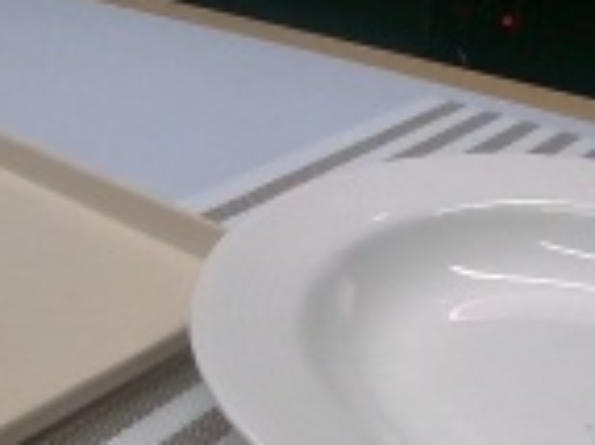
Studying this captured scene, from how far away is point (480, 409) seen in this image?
0.809 feet

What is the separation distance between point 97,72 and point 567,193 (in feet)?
1.046

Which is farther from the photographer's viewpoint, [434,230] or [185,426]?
[434,230]

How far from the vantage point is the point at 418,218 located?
0.302 metres

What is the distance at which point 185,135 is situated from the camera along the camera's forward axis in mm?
449

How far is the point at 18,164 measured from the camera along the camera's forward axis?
1.291ft

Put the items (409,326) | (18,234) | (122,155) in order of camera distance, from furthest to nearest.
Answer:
(122,155) > (18,234) > (409,326)

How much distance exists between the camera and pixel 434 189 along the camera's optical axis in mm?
315

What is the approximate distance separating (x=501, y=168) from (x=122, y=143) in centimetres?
19.5

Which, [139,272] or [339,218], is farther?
[139,272]

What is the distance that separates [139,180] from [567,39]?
156.2cm

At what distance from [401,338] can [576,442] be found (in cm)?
6.1

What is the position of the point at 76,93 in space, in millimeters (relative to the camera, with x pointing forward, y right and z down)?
(508, -122, -72)

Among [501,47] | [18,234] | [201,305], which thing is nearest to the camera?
[201,305]

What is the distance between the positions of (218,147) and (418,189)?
0.151m

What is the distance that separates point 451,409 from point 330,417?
5.4 centimetres

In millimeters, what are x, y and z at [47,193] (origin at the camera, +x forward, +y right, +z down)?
(377, -103, -12)

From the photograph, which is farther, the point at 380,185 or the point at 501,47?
the point at 501,47

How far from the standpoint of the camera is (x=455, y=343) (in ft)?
0.897

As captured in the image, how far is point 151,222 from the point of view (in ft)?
1.128

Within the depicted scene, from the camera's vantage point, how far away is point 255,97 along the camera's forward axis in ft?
1.658

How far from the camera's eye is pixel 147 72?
1.781 ft

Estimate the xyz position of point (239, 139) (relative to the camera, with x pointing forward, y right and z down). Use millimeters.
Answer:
(447, -28, -41)
